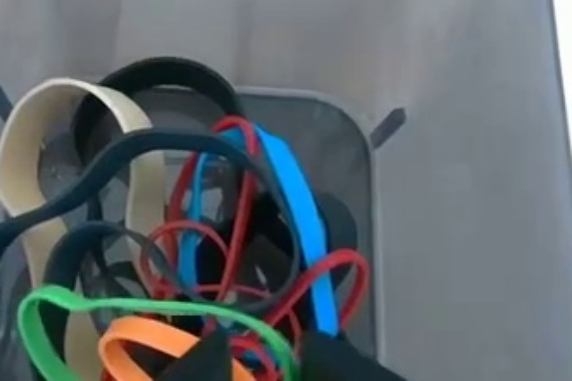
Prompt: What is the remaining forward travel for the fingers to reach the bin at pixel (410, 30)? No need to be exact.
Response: 10 cm

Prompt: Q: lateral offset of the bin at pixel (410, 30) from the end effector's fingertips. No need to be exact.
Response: Right: 6 cm

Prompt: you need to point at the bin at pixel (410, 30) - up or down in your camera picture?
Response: Up

